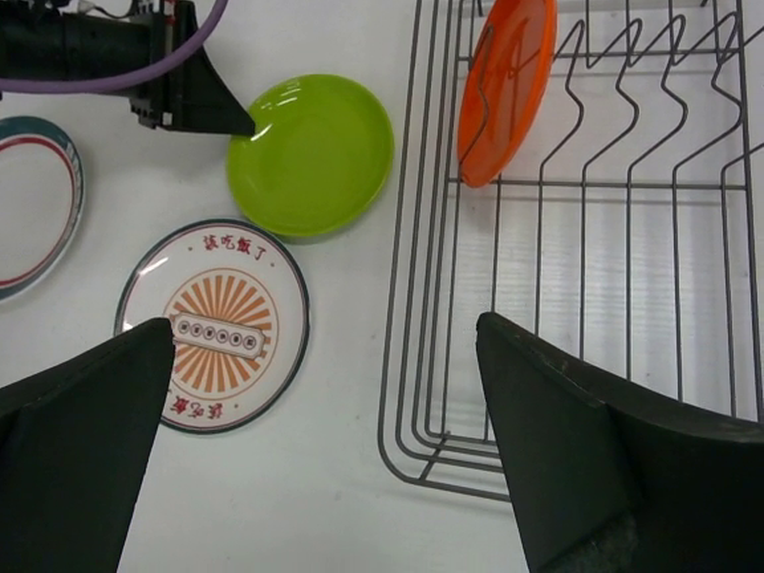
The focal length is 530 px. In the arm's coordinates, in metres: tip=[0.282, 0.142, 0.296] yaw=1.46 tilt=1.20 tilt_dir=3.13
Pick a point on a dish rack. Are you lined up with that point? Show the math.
Dish rack: at (609, 242)
Where the gripper would land, going straight down: (424, 390)
Gap right in the image: about 0.144 m
Gap up in the image: about 0.104 m
Image right, in the arm's axes = (cos(yaw), sin(yaw)) = (cos(1.46), sin(1.46)) = (0.111, 0.994)
Image up, in the arm's axes = (-sin(yaw), cos(yaw)) = (-0.994, 0.111)
Move = gap right * image right + gap up * image up = 0.144 * (0.111, 0.994) + 0.104 * (-0.994, 0.111) = (-0.087, 0.155) m
Target = tip + move = (0.282, 0.142) + (-0.087, 0.155) = (0.195, 0.297) m
Distance to move = sqrt((-0.087)^2 + 0.155^2) = 0.178 m
Lined up (within 0.02 m)? 0.178 >= 0.02, so no
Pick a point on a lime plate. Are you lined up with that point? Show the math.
Lime plate: at (315, 167)
Where the gripper would land, going straight down: (424, 390)
Gap right in the image: about -0.083 m
Gap up in the image: about 0.191 m
Image right, in the arm's axes = (cos(yaw), sin(yaw)) = (cos(1.46), sin(1.46)) = (0.111, 0.994)
Image up, in the arm's axes = (-sin(yaw), cos(yaw)) = (-0.994, 0.111)
Move = gap right * image right + gap up * image up = -0.083 * (0.111, 0.994) + 0.191 * (-0.994, 0.111) = (-0.199, -0.061) m
Target = tip + move = (0.282, 0.142) + (-0.199, -0.061) = (0.083, 0.081) m
Distance to move = sqrt((-0.199)^2 + (-0.061)^2) = 0.208 m
Lined up (within 0.02 m)? 0.208 >= 0.02, so no
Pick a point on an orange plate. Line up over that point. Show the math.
Orange plate: at (515, 52)
Where the gripper would land, going straight down: (424, 390)
Gap right in the image: about 0.083 m
Gap up in the image: about 0.204 m
Image right, in the arm's axes = (cos(yaw), sin(yaw)) = (cos(1.46), sin(1.46)) = (0.111, 0.994)
Image up, in the arm's axes = (-sin(yaw), cos(yaw)) = (-0.994, 0.111)
Move = gap right * image right + gap up * image up = 0.083 * (0.111, 0.994) + 0.204 * (-0.994, 0.111) = (-0.194, 0.105) m
Target = tip + move = (0.282, 0.142) + (-0.194, 0.105) = (0.088, 0.247) m
Distance to move = sqrt((-0.194)^2 + 0.105^2) = 0.221 m
Lined up before moving (within 0.02 m)? 0.221 >= 0.02, so no
